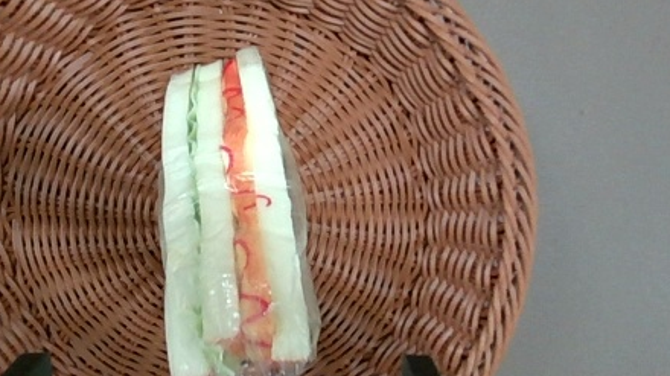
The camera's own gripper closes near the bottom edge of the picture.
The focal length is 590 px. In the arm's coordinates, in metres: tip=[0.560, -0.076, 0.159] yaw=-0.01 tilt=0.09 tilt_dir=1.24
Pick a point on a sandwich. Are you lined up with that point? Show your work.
Sandwich: pixel (235, 235)
Spot straight below the gripper: (234, 330)
Error right in the image: about 0.000 m
Error up in the image: about 0.028 m
Image right, in the arm's axes = (cos(yaw), sin(yaw)) = (cos(-0.01), sin(-0.01)) = (1.000, -0.010)
Image up, in the arm's axes = (-sin(yaw), cos(yaw)) = (0.010, 1.000)
Move = error right * image right + error up * image up = 0.000 * (1.000, -0.010) + 0.028 * (0.010, 1.000) = (0.000, 0.028) m
Goal = tip + move = (0.560, -0.076) + (0.000, 0.028) = (0.560, -0.048) m
Length of the move = sqrt(0.000^2 + 0.028^2) = 0.028 m
Lined up (within 0.02 m)? 0.028 >= 0.02, so no
